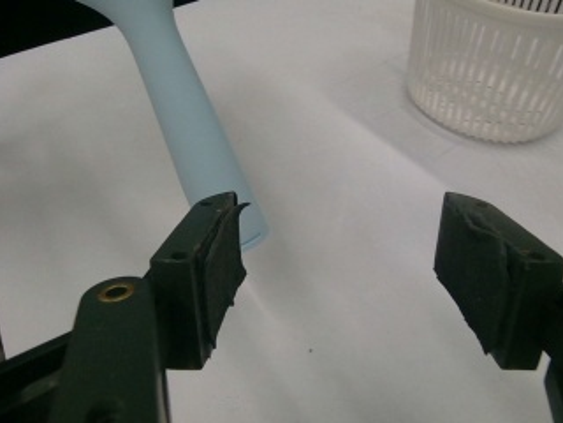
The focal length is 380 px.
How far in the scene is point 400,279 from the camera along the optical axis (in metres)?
0.202

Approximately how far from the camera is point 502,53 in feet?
0.694

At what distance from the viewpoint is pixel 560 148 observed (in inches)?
9.96

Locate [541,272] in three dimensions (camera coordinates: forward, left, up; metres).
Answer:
(0.068, -0.049, -0.011)

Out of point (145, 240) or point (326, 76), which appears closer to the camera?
point (145, 240)

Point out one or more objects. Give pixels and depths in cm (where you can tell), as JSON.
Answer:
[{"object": "basket", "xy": [507, 71], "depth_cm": 21.7}, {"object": "handle", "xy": [175, 97]}]

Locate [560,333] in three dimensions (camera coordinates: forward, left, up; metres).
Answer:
(0.067, -0.052, -0.023)

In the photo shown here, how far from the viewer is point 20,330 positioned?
0.679 feet

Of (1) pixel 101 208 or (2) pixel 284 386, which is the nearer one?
(2) pixel 284 386

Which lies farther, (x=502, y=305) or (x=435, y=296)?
(x=435, y=296)

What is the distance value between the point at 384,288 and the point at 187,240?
0.145m

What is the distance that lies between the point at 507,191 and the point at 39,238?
0.971 ft

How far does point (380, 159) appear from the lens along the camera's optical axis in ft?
0.866

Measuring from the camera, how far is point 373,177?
0.254m

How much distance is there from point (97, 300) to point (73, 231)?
0.204 metres

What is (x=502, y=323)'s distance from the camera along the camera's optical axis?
76 millimetres

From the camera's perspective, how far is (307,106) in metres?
0.316

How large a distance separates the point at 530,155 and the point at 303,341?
0.202 m
